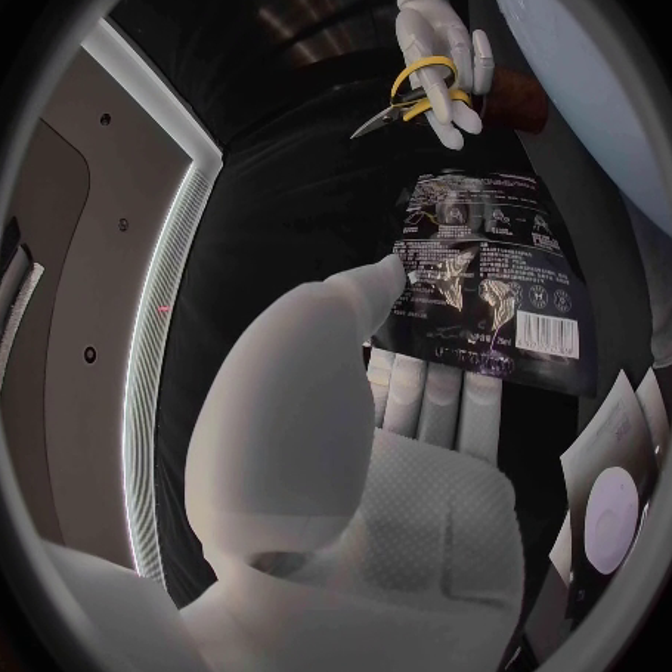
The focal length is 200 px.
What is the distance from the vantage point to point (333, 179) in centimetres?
73.7

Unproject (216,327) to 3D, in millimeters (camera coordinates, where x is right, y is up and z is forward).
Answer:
(-536, 29, 811)

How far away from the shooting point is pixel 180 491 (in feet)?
2.328

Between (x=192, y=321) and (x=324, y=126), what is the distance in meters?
1.069

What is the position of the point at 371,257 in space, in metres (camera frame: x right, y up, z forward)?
(0.111, 0.197, 0.608)

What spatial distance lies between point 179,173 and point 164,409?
1.138m

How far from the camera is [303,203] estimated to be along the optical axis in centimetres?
76.8

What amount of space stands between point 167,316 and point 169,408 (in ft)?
1.364

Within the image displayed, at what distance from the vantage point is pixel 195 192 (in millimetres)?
1014

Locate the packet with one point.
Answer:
[480, 293]

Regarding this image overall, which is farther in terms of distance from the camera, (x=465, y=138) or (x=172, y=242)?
(x=172, y=242)

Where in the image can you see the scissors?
[414, 101]

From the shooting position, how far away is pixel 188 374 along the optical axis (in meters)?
0.822

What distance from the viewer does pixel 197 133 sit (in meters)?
0.892

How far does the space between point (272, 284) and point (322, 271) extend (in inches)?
8.37

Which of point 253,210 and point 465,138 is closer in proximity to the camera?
point 465,138

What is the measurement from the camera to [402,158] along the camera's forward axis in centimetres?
63.8

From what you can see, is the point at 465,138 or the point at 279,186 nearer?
the point at 465,138

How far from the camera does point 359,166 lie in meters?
0.701
